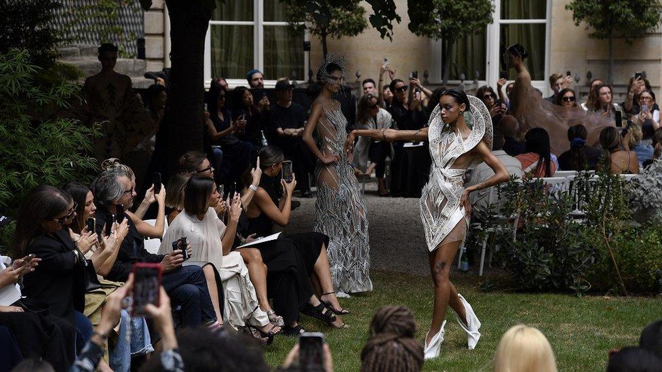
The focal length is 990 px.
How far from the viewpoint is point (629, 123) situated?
12.0 metres

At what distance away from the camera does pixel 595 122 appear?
13125 millimetres

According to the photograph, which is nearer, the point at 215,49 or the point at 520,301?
the point at 520,301

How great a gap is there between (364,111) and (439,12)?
3624mm

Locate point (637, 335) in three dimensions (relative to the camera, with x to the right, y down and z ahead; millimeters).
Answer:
(2323, 1137, 7496)

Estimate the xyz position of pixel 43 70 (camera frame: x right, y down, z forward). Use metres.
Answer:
(-2.66, -1.07, 9.14)

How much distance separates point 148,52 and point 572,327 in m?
12.7

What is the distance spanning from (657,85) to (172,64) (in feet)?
35.7

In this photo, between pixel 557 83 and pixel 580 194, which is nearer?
pixel 580 194

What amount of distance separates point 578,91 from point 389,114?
479 cm

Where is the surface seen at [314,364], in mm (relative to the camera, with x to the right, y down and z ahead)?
(-55, 593, 3285)

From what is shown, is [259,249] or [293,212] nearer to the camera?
[259,249]

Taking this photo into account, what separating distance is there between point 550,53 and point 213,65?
20.7 feet

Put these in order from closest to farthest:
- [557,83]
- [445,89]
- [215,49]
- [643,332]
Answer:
[643,332], [445,89], [557,83], [215,49]

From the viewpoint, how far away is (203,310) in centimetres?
659

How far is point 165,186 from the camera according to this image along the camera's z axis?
10.3 m

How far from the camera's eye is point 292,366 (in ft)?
10.7

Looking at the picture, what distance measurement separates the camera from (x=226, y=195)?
36.6 feet

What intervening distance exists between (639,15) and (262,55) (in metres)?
6.86

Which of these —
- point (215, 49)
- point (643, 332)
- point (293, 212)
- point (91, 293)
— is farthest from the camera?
point (215, 49)

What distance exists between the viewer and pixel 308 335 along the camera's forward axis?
10.9ft

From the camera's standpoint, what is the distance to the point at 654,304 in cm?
841

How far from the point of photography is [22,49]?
31.1 feet
